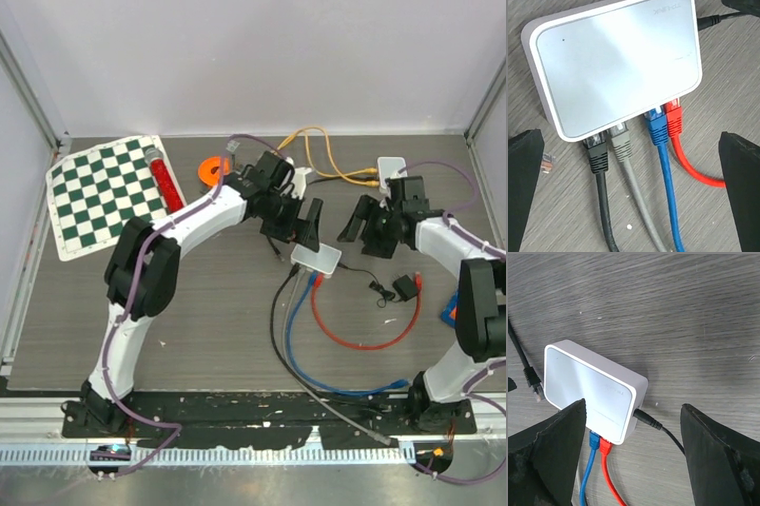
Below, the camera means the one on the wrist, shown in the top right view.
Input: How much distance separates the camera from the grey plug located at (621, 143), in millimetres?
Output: 215 mm
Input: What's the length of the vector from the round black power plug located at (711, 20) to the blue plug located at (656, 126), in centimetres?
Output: 8.1 cm
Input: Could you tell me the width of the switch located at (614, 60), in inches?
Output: 2.8 in
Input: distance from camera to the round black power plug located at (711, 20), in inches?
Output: 8.8 in
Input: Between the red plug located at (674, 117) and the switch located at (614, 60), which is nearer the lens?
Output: The switch
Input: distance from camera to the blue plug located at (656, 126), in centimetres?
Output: 22.3 cm
